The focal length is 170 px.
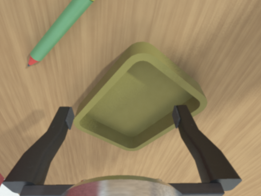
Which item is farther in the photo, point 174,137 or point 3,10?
point 174,137

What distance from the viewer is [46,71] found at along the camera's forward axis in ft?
0.57

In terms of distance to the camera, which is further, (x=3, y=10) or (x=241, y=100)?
(x=241, y=100)

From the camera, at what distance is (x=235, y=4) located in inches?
5.16

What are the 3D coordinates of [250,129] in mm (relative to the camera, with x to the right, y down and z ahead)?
(167, 44, 235)

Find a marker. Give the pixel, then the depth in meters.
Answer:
(63, 24), 0.130 meters

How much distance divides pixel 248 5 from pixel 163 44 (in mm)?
68

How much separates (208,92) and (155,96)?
0.06 m

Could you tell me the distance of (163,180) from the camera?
353 mm

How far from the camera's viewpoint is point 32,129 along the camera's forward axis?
0.794ft

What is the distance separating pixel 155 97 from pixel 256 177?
1.002 feet

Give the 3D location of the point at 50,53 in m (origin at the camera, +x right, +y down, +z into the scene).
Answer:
(-0.078, -0.043, 0.159)

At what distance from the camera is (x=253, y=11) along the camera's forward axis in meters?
0.13

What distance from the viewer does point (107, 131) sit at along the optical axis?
0.22 meters

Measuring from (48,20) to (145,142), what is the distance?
17.4cm

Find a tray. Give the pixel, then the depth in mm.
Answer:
(138, 99), 195 mm

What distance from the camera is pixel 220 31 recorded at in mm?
145

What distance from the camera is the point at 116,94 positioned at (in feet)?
0.62
